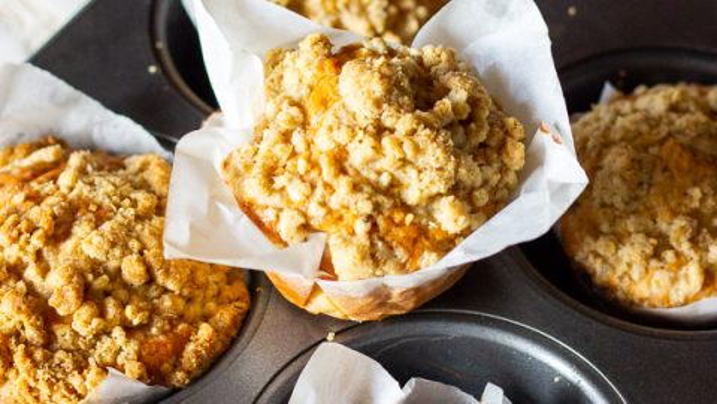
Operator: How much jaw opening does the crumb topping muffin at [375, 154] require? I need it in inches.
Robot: ~3.0 inches
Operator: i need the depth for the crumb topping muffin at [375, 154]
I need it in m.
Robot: ~0.348 meters
